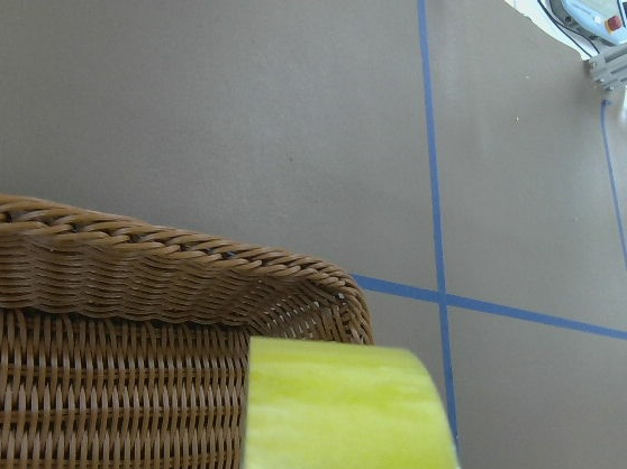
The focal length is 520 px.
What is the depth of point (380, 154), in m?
0.44
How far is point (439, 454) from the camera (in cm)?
11.9
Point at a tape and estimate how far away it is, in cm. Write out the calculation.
Location: (351, 438)
Edge pixels: (246, 438), (452, 438)
Size in the image = 452 − 246 = 206 px
Real size ≈ 4.9 cm
Distance = focal length × real size ÷ size in the image = 520 × 4.9 ÷ 206 = 12.4 cm
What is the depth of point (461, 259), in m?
0.47
